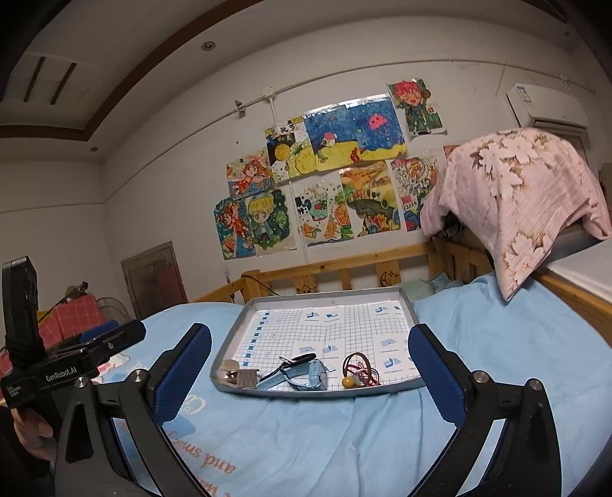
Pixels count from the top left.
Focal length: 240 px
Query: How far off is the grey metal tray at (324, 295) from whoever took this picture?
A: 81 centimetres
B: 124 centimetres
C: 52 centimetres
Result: C
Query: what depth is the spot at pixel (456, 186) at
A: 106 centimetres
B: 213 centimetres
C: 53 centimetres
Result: C
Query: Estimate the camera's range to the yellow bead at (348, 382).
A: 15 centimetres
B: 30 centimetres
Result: B
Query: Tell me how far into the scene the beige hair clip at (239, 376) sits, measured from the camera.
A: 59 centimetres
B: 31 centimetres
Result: B
